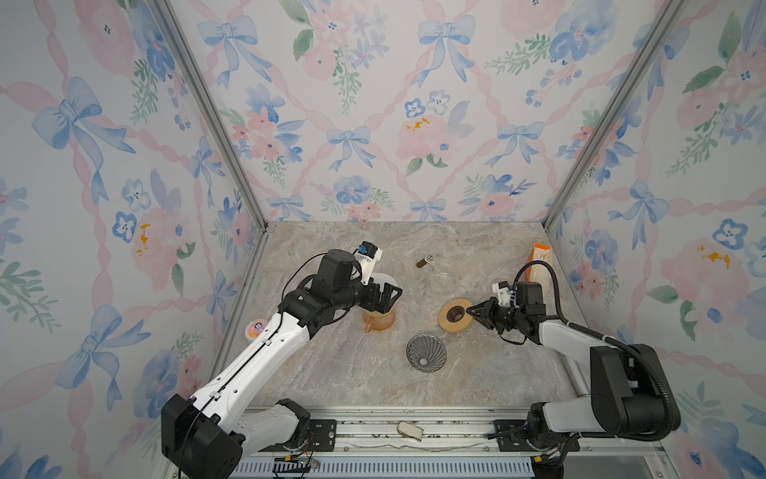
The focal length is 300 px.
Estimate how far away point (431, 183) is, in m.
1.118
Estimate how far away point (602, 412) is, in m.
0.461
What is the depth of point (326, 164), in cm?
106.0
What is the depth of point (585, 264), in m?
1.041
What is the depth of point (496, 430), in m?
0.758
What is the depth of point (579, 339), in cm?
54.6
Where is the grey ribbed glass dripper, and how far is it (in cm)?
(426, 352), 85.8 cm
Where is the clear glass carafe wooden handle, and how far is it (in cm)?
(423, 261), 101.1 cm
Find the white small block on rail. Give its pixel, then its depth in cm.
(408, 430), 74.1 cm
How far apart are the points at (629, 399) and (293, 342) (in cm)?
51.9
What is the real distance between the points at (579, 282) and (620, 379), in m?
0.713
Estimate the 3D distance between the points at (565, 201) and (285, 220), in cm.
111.8
